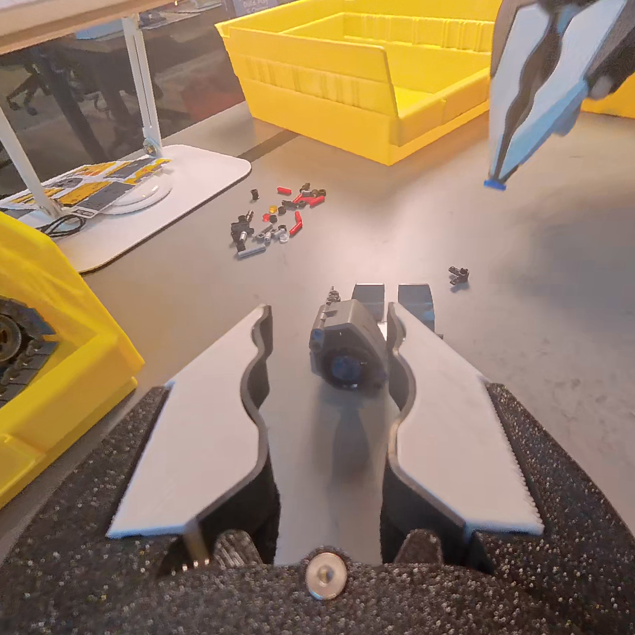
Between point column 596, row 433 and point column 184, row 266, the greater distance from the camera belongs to point column 184, row 266.
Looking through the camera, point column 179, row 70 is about 257.6 cm away.
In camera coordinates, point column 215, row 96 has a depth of 218.8 cm.
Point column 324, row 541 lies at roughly 15.6 cm from the camera.
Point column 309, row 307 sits 26.2 cm from the camera.
